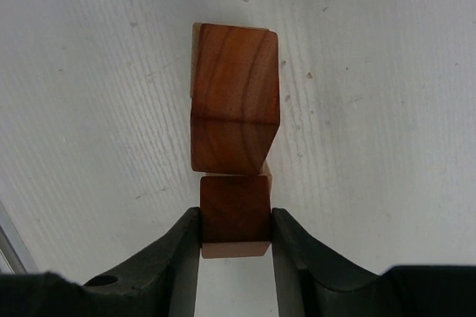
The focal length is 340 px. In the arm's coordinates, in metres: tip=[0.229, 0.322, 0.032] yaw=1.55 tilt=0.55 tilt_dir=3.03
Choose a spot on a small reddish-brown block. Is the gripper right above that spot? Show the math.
Small reddish-brown block: at (235, 204)
Spot straight below the gripper: (238, 207)
Error right in the image ≈ -0.002 m
Error up in the image ≈ 0.001 m
Image right, in the arm's axes = (cos(yaw), sin(yaw)) = (cos(1.55), sin(1.55)) = (0.021, 1.000)
Image up, in the arm's axes = (-sin(yaw), cos(yaw)) = (-1.000, 0.021)
Move = error right × image right + error up × image up = -0.002 × (0.021, 1.000) + 0.001 × (-1.000, 0.021) = (-0.001, -0.002) m
Target = tip + move = (0.229, 0.322) + (-0.001, -0.002) = (0.228, 0.320) m
Length of the move = √((-0.001)² + (-0.002)²) = 0.002 m
Lined up (within 0.02 m)? 0.002 < 0.02, so yes
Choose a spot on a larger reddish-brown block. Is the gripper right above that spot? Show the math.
Larger reddish-brown block: at (235, 100)
Spot straight below the gripper: (238, 207)
Error right in the image ≈ -0.002 m
Error up in the image ≈ 0.048 m
Image right, in the arm's axes = (cos(yaw), sin(yaw)) = (cos(1.55), sin(1.55)) = (0.021, 1.000)
Image up, in the arm's axes = (-sin(yaw), cos(yaw)) = (-1.000, 0.021)
Move = error right × image right + error up × image up = -0.002 × (0.021, 1.000) + 0.048 × (-1.000, 0.021) = (-0.048, -0.001) m
Target = tip + move = (0.229, 0.322) + (-0.048, -0.001) = (0.181, 0.321) m
Length of the move = √((-0.048)² + (-0.001)²) = 0.048 m
Lined up (within 0.02 m)? 0.048 ≥ 0.02, so no
